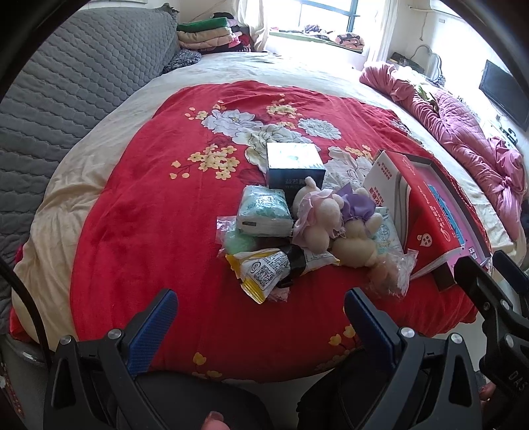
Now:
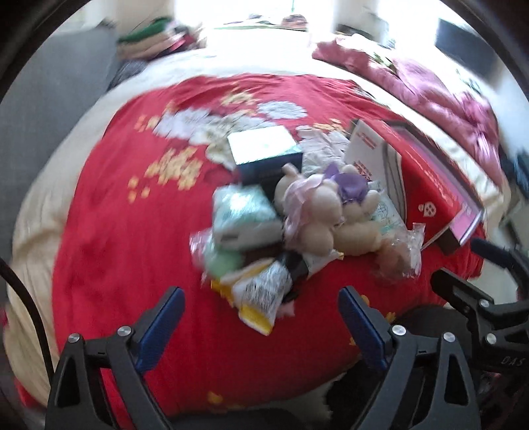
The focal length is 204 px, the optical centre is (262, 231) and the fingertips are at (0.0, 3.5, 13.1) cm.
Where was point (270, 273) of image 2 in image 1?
[274, 257]
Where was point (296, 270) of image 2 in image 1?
[296, 261]
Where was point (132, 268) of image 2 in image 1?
[161, 233]
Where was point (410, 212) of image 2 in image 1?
[409, 240]
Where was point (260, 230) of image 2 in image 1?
[274, 223]
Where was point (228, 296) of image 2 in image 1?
[236, 269]
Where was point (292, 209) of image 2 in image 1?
[303, 212]
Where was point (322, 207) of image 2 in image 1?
[325, 214]
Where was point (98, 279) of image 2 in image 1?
[127, 236]
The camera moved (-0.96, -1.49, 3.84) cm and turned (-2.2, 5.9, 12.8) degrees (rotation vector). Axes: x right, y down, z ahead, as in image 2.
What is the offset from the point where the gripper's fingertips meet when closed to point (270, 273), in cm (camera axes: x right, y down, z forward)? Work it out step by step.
In image 1: (274, 257)
Lens distortion: small
With the camera's turn undone = (274, 257) rotated by (2.2, -5.9, -12.8) degrees = (258, 248)
Disparity in y = 248 - 273 = -25 px
Pixels from centre = 248 - 231 = 17 px
Depth = (focal length · move down - pixels from centre · move ahead) / disparity = (204 · (-1.49) - 17 · 3.84) / (-25) = (-303.96 - 65.28) / (-25) = -369.24 / (-25) = 14.8 cm
Right of the camera = (x - centre x) · depth / focal length = (270 - 262) · 14.8 / 204 = 0.6 cm
Down from the camera = (y - centre y) · depth / focal length = (273 - 231) · 14.8 / 204 = 3.0 cm
Offset = (right, down, depth) - fingertips = (0.6, 3.0, 14.8) - (0.0, 3.5, 13.1) = (0.6, -0.5, 1.7) cm
Would closing now pinch that exact spot? no
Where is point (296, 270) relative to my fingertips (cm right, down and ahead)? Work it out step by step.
In image 1: (296, 261)
Lens distortion: small
With the camera's turn undone = (296, 261) rotated by (2.2, -5.9, -12.8) degrees = (280, 247)
Disparity in y = 247 - 270 = -23 px
Pixels from centre = 247 - 231 = 16 px
Depth = (focal length · move down - pixels from centre · move ahead) / disparity = (204 · (-1.49) - 16 · 3.84) / (-23) = (-303.96 - 61.44) / (-23) = -365.4 / (-23) = 15.9 cm
Right of the camera = (x - centre x) · depth / focal length = (296 - 262) · 15.9 / 204 = 2.6 cm
Down from the camera = (y - centre y) · depth / focal length = (270 - 231) · 15.9 / 204 = 3.0 cm
Offset = (right, down, depth) - fingertips = (2.6, 3.0, 15.9) - (0.0, 3.5, 13.1) = (2.6, -0.5, 2.8) cm
Would closing now pinch that exact spot? no
